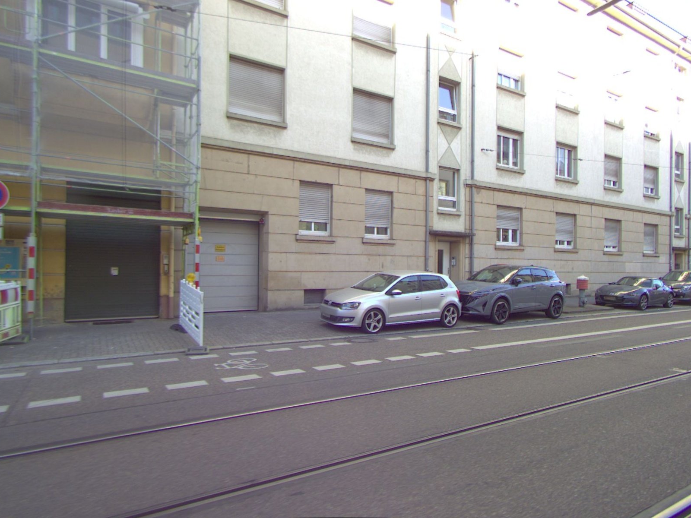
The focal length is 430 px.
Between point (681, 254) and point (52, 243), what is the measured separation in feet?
109

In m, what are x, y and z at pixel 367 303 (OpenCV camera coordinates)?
(0.50, 1.00, 9.94)

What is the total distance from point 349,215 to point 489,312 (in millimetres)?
5308

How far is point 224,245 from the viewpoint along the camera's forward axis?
12.7 m

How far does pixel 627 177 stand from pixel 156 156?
2435cm

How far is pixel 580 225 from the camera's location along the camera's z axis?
837 inches

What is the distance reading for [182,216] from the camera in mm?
9768

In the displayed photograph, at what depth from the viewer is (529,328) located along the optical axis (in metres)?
10.7

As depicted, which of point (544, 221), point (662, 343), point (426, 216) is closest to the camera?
point (662, 343)

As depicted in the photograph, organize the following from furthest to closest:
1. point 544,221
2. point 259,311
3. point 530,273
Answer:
1. point 544,221
2. point 530,273
3. point 259,311

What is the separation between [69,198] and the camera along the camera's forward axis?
10187 mm

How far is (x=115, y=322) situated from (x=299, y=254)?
5.41m

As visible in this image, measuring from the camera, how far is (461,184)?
1699 cm

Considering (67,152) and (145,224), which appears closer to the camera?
(67,152)

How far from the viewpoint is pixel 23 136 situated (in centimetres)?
960

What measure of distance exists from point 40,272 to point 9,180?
6.79 ft

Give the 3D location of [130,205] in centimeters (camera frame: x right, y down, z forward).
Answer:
(-552, -132, 1087)

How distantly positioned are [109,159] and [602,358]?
10.1 metres

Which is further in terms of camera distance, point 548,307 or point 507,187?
point 507,187

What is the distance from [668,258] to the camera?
26.3 meters

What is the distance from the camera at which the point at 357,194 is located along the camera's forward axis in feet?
47.0

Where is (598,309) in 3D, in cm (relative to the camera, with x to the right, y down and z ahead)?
(908, 174, 1529)

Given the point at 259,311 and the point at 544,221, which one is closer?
the point at 259,311
